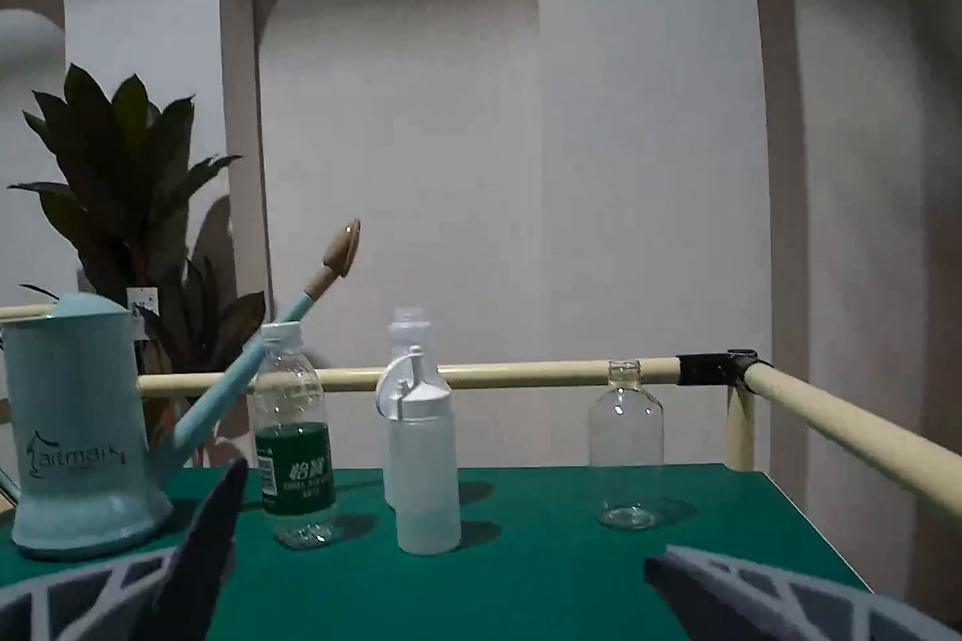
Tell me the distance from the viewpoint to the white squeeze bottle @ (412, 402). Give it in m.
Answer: 0.480 metres.
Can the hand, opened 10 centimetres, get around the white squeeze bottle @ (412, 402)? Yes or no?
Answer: Yes.
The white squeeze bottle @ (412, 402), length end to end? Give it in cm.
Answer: 15.9 centimetres.
